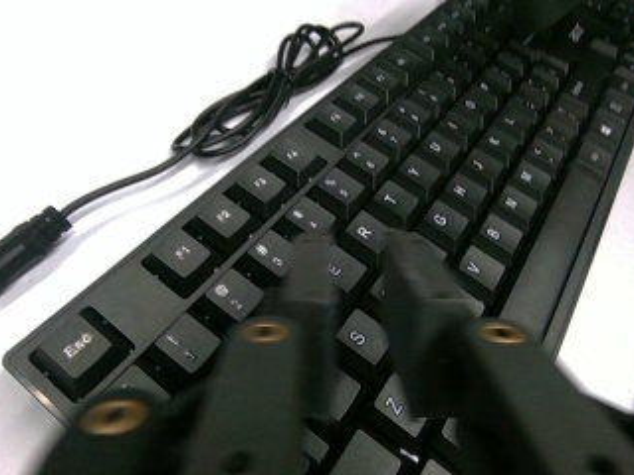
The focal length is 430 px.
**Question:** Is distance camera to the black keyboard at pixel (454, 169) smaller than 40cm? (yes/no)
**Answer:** Yes

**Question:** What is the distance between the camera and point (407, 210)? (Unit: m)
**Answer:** 0.157m

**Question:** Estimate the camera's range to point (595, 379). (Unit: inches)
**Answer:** 6.0in

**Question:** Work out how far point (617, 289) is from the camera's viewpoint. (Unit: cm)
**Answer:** 17.5cm

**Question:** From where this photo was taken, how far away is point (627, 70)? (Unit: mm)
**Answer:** 245mm

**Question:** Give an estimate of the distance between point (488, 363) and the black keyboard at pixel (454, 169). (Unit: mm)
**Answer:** 132mm

